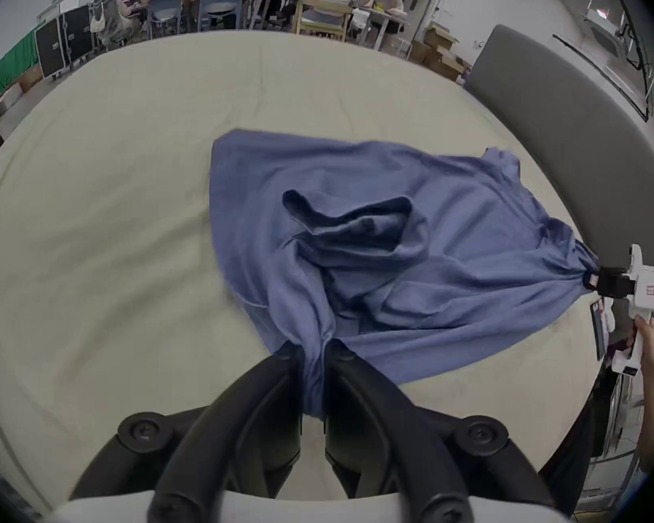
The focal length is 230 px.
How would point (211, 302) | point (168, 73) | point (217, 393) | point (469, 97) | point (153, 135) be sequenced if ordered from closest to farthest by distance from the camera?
point (217, 393) < point (211, 302) < point (153, 135) < point (168, 73) < point (469, 97)

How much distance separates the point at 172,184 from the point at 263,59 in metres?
0.469

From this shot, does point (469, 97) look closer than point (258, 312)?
No

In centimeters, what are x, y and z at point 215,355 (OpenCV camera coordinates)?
(-7.7, 6.8, 14.1)

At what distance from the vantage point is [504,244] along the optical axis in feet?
0.812

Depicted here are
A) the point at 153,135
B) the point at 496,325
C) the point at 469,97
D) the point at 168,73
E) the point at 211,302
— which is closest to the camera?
the point at 211,302

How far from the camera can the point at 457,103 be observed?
0.600 meters

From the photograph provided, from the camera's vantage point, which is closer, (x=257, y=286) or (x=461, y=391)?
(x=257, y=286)

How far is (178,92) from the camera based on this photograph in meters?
0.271

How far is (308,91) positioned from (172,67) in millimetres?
364

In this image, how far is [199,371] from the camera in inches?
5.21

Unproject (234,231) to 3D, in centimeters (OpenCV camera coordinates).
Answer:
(-7.3, -2.3, 17.0)

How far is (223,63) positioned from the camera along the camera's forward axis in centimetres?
35.6

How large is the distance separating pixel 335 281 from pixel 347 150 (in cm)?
18.8

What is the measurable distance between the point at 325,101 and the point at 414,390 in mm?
428

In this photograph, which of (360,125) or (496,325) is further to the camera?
(360,125)

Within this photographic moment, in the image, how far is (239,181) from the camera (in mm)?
190

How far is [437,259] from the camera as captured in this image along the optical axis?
0.639 ft

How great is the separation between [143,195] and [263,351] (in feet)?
0.633

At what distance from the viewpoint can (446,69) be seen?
326.0cm

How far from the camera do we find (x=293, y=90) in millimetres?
334

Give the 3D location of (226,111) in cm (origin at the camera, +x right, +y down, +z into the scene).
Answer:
(-14.6, -21.9, 26.5)

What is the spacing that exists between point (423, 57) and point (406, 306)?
19.873 ft
